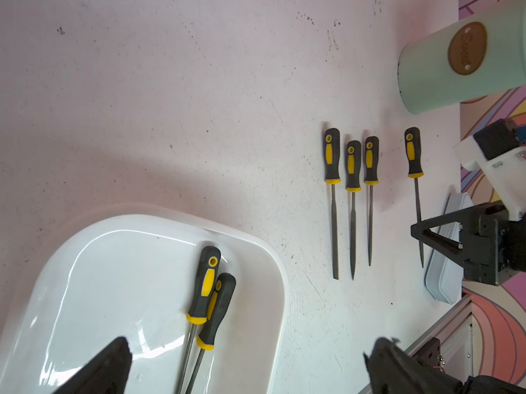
<question>how far left-right is the black-and-yellow handle at x=222, y=296 relative to the hand</question>
<answer>left by 2.3 centimeters</answer>
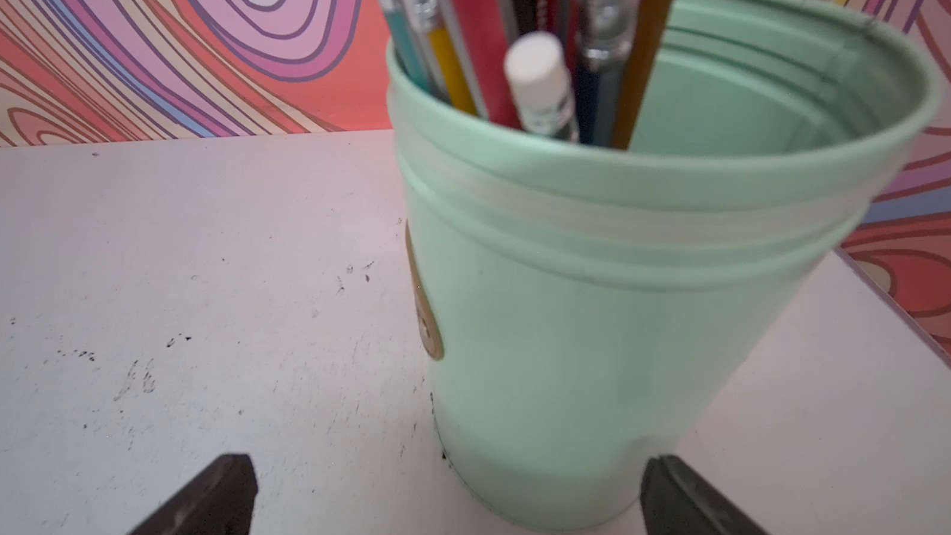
<question>how far left-right is the mint-green cup relative to the hand</question>
<answer>right by 8.7 centimeters</answer>
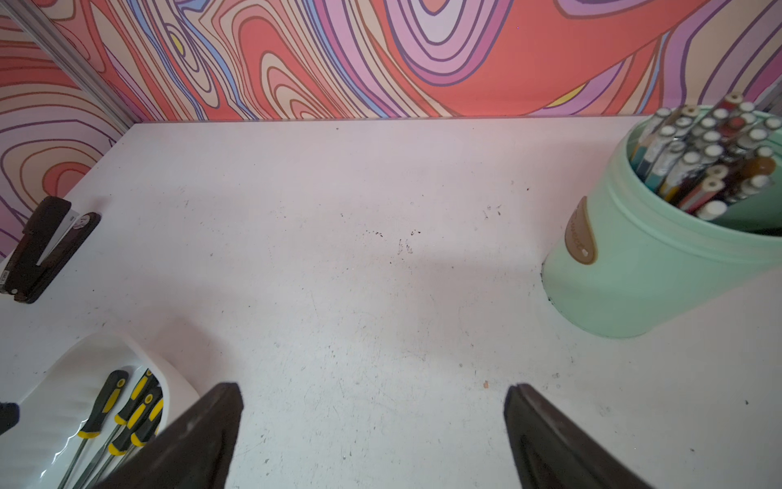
<question>how far left-right is the black-and-yellow handle at x=115, y=382 relative to the hand</question>
<answer>left by 30.3 centimeters</answer>
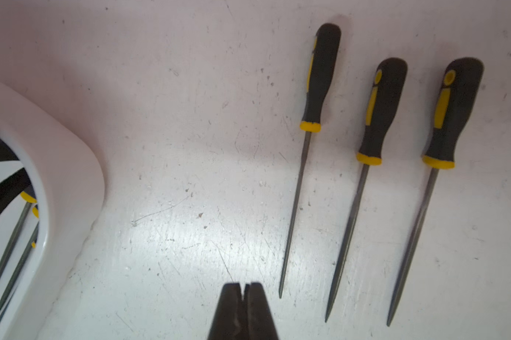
<question>how far left-right is the black-and-yellow handle at x=459, y=82 relative to the hand</question>
<answer>right by 12.1 centimeters</answer>
